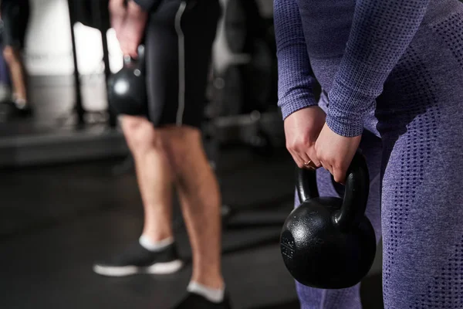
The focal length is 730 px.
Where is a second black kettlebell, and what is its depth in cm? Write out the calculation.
Position in the image: (329, 232)
Opposite edges: (317, 287), (357, 153)
Size in pixels = √((357 - 317)² + (287 - 153)²) = 140 px
True size ≈ 25.4 cm
Distance from the camera = focal length · true size / size in pixels = 730 · 25.4 / 140 = 132.4 cm
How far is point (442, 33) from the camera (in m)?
1.242
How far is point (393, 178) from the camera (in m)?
1.284
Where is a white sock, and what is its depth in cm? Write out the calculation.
Position in the image: (207, 292)
Opposite edges: (188, 286), (223, 297)
Size in pixels = √((223 - 188)² + (297 - 286)²) = 37 px
True size ≈ 10.9 cm
Distance from the camera = focal length · true size / size in pixels = 730 · 10.9 / 37 = 215.1 cm
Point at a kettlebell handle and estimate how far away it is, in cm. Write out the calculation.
Position in the image: (350, 191)
Opposite edges: (296, 183), (367, 196)
Size in pixels = √((367 - 296)² + (196 - 183)²) = 72 px
True size ≈ 12.9 cm
Distance from the camera = focal length · true size / size in pixels = 730 · 12.9 / 72 = 130.8 cm
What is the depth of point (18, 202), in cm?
342.0
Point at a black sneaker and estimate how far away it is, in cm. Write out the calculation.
Position in the image: (140, 262)
Opposite edges: (93, 267), (179, 258)
Size in pixels = √((179 - 93)² + (267 - 258)²) = 86 px
True size ≈ 30.2 cm
Distance from the camera = focal length · true size / size in pixels = 730 · 30.2 / 86 = 256.3 cm
